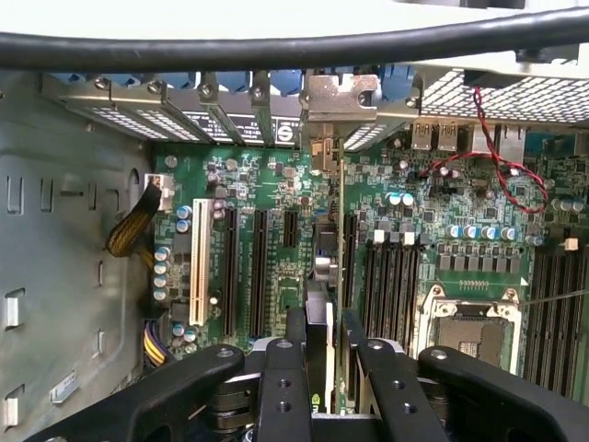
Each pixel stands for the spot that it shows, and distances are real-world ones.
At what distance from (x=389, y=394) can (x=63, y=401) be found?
0.530ft

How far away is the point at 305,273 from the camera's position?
0.852 feet

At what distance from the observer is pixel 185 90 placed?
0.143m

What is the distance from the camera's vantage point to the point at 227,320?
0.252m

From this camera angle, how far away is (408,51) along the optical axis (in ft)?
0.308

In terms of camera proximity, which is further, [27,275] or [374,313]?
[374,313]

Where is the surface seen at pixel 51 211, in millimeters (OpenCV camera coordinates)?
(-104, -6, 153)

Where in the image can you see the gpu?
(329,267)

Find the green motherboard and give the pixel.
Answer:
(276, 193)

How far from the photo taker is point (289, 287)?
25.9cm

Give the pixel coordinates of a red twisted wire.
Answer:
[502,161]

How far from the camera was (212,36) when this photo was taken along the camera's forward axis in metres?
0.100

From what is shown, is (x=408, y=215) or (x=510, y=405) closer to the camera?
(x=510, y=405)

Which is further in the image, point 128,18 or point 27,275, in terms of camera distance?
point 27,275

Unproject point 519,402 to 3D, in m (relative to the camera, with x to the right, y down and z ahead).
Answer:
(0.051, 0.040, 0.081)

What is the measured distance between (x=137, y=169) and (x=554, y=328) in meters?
0.320

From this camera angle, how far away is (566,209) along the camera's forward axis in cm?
25.3

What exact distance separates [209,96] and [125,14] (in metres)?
0.047

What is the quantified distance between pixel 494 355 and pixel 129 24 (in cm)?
29.8

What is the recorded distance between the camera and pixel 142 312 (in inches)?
10.10

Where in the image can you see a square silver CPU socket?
(474, 332)
